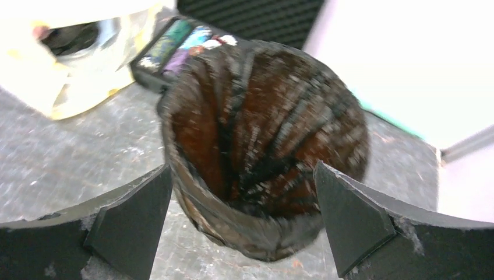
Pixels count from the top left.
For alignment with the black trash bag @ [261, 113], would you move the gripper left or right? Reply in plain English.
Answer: I'd say right.
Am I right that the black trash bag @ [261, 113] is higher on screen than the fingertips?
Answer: Yes.
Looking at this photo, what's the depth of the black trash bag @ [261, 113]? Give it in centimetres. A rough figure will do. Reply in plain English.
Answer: Its depth is about 38 centimetres.
